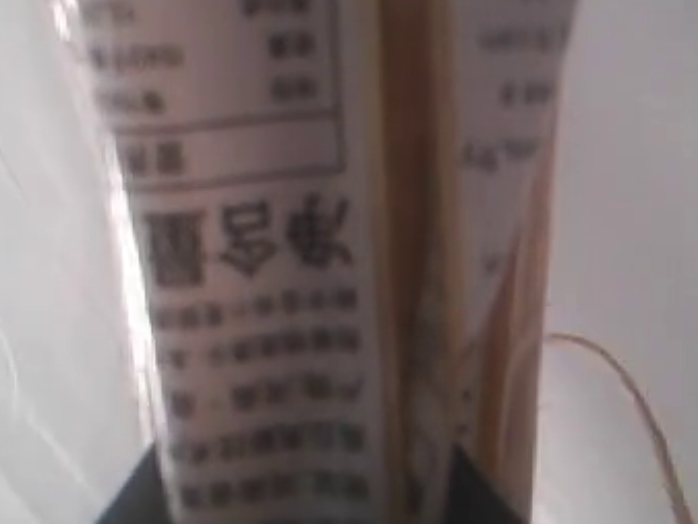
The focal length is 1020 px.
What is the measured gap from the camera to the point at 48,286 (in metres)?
0.551

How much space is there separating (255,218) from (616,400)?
0.419 metres

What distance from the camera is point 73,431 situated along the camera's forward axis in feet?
1.876

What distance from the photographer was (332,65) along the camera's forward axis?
7.8cm

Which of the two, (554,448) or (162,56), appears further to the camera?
(554,448)

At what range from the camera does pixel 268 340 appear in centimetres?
8.1

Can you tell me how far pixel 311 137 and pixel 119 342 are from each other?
490 mm

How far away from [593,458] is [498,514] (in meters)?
0.405

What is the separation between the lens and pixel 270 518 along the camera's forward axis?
8.5 centimetres

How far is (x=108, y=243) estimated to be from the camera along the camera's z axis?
53.5 centimetres

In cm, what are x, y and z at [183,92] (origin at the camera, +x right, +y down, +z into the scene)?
(-1.2, -1.3, 7.6)

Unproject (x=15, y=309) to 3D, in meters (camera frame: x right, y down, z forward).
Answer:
(-0.186, 0.027, 0.561)

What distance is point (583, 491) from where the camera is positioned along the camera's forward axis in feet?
1.597

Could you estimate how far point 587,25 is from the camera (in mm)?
442

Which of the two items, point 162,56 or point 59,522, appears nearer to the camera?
point 162,56

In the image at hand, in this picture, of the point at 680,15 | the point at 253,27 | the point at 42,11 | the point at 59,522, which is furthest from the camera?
the point at 59,522
